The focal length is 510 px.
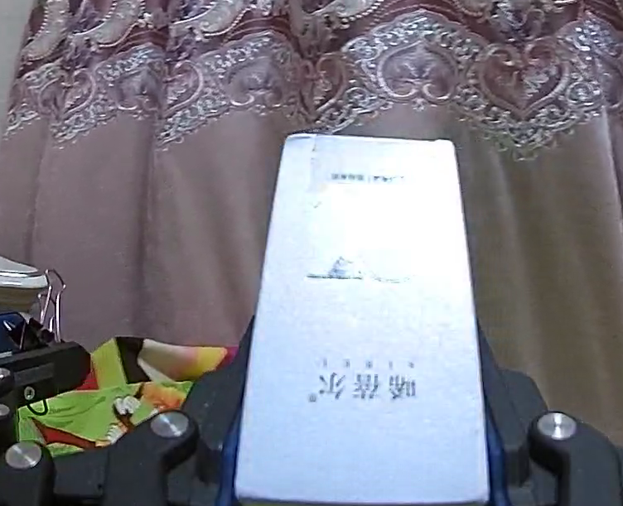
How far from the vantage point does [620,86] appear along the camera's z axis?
1.799ft

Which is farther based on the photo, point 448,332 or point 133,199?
point 133,199

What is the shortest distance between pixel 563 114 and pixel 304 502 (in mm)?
583

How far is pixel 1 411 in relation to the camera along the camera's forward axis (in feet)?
0.383

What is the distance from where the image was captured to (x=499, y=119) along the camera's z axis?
1.930 feet

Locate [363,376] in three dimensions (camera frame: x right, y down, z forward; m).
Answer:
(0.009, 0.021, 0.086)

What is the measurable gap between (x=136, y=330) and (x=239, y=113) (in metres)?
0.435

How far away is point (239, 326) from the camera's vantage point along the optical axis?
884mm

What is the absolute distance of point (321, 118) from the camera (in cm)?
70.7

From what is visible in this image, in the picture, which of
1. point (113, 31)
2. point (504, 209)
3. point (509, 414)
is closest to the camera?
point (509, 414)

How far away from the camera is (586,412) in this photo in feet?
1.949

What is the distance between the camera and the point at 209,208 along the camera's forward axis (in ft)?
2.727

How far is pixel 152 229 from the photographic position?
825mm

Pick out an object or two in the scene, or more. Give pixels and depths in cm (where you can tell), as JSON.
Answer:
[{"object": "white rectangular box", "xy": [362, 333], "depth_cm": 9.0}, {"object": "clip", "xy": [48, 317]}]

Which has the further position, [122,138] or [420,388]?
[122,138]

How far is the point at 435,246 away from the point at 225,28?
81.0 cm

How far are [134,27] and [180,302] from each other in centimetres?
52.8

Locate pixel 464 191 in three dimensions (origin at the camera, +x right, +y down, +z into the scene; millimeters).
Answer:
(200, -79, 643)
